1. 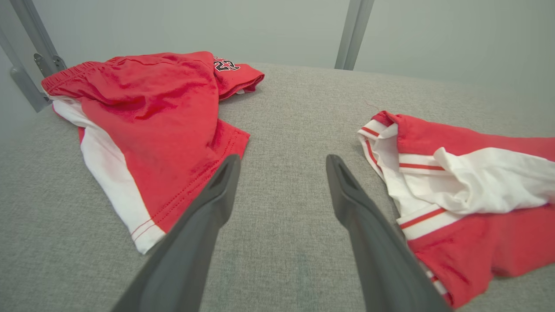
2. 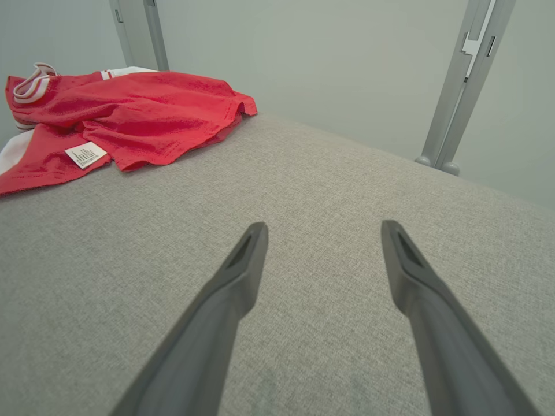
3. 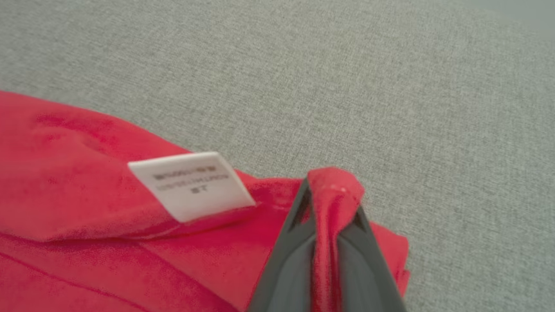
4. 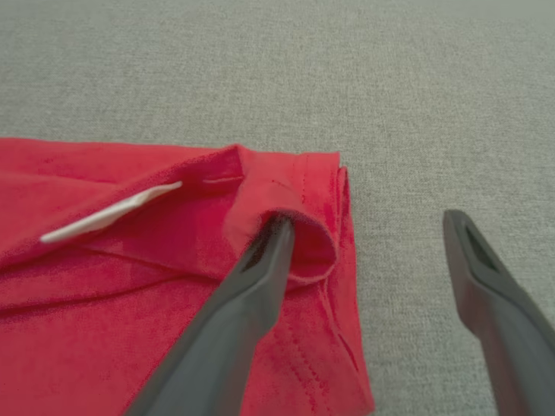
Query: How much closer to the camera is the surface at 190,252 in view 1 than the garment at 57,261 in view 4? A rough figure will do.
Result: 0.08 m.
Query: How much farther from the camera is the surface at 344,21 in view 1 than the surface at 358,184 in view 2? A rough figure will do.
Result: 0.33 m.
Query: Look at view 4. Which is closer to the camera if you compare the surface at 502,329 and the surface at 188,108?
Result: The surface at 502,329.
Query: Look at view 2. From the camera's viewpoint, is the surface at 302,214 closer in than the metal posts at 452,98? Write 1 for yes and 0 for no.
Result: 1
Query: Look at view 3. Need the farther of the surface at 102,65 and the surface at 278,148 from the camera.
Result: The surface at 102,65.
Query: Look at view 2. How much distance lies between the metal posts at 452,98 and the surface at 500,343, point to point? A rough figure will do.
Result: ~0.56 m.
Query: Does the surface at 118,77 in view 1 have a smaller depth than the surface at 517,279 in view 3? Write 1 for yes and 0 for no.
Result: 0
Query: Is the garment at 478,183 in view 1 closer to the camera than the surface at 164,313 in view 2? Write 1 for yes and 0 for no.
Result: 1
